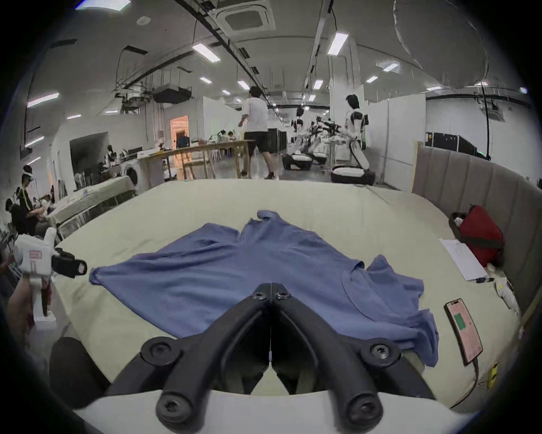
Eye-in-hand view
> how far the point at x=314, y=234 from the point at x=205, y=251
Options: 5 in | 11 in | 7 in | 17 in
11 in
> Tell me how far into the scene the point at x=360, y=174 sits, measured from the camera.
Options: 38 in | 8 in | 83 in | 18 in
83 in
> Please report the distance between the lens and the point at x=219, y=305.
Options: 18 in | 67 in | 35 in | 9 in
9 in
